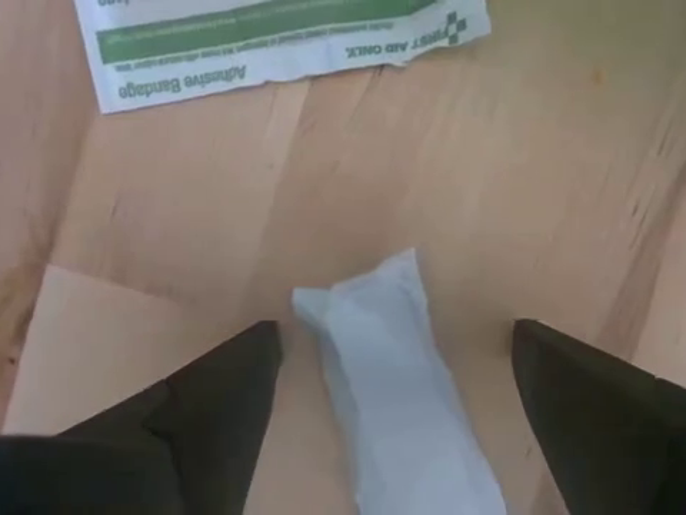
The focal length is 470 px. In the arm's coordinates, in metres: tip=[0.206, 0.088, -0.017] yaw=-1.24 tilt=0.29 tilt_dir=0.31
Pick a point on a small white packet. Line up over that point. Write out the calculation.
Small white packet: at (393, 378)
Spot straight below the gripper: (400, 339)
Gap right in the image ~ -0.002 m
Gap up in the image ~ -0.009 m
Image right, in the arm's axes = (cos(yaw), sin(yaw)) = (cos(-1.24), sin(-1.24)) = (0.325, -0.946)
Image up, in the arm's axes = (-sin(yaw), cos(yaw)) = (0.946, 0.325)
Move = gap right * image right + gap up * image up = -0.002 * (0.325, -0.946) + (-0.009) * (0.946, 0.325) = (-0.009, -0.001) m
Target = tip + move = (0.206, 0.088) + (-0.009, -0.001) = (0.197, 0.087) m
Distance to move = sqrt((-0.009)**2 + (-0.001)**2) = 0.009 m
Lined up before the move (within 0.02 m)? 0.009 < 0.02, so yes
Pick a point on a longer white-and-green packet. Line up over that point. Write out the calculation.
Longer white-and-green packet: at (273, 45)
Spot straight below the gripper: (400, 339)
Gap right in the image ~ -0.030 m
Gap up in the image ~ 0.067 m
Image right, in the arm's axes = (cos(yaw), sin(yaw)) = (cos(-1.24), sin(-1.24)) = (0.325, -0.946)
Image up, in the arm's axes = (-sin(yaw), cos(yaw)) = (0.946, 0.325)
Move = gap right * image right + gap up * image up = -0.030 * (0.325, -0.946) + 0.067 * (0.946, 0.325) = (0.054, 0.050) m
Target = tip + move = (0.206, 0.088) + (0.054, 0.050) = (0.260, 0.138) m
Distance to move = sqrt(0.054**2 + 0.050**2) = 0.074 m
Lined up before the move (within 0.02 m)? 0.074 >= 0.02, so no
